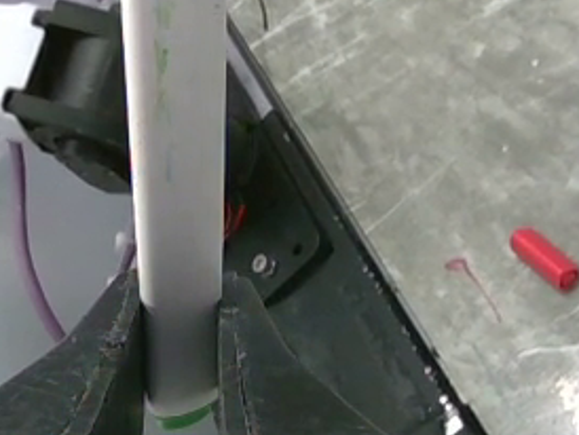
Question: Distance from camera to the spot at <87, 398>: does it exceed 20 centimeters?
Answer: no

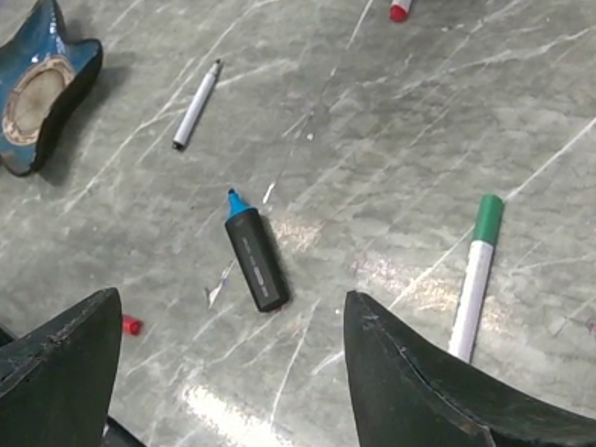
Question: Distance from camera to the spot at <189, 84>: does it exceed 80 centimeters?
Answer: no

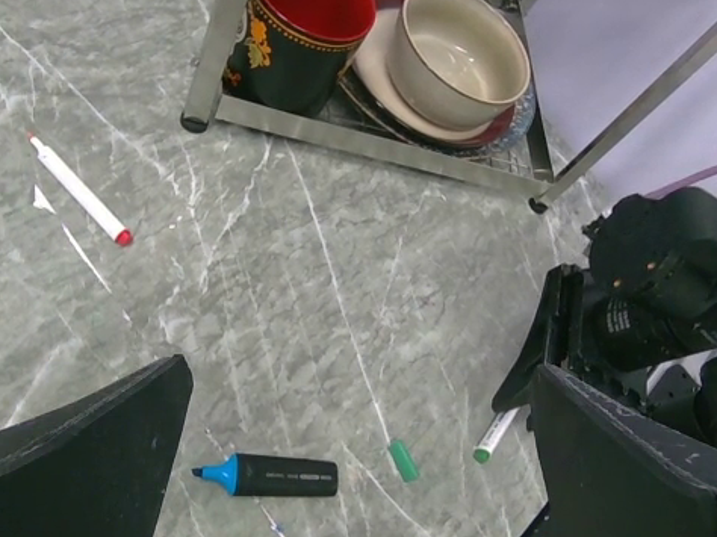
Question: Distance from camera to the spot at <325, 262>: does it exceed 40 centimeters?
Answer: yes

